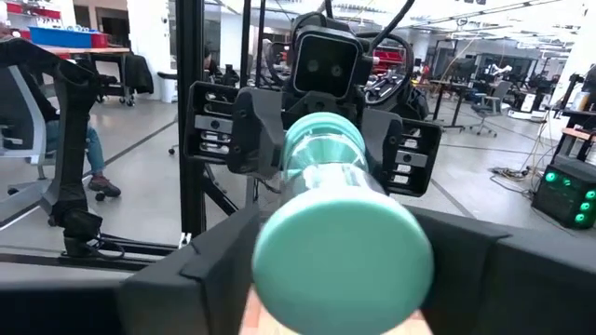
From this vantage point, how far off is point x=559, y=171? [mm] About 2877 mm.
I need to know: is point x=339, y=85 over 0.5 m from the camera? nope
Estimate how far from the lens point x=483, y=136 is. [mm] Depth: 4986 mm.
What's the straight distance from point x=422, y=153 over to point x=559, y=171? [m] About 3.587 m apart.
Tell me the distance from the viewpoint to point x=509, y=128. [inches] The camera is 190.4 in from point x=509, y=128.
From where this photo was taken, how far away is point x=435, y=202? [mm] 2884 mm or so.
